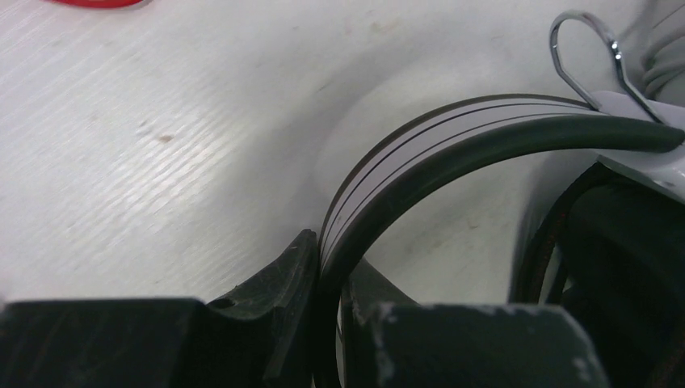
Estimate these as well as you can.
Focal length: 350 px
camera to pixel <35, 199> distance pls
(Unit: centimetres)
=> About 12.3 centimetres from the camera.
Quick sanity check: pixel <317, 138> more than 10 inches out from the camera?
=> no
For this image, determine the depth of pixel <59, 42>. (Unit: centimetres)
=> It's 11.5 centimetres away.
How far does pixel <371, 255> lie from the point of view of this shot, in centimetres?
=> 15.7 centimetres, roughly.
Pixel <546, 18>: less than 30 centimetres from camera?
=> yes
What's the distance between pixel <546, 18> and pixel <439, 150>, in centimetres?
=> It comes to 11.6 centimetres.
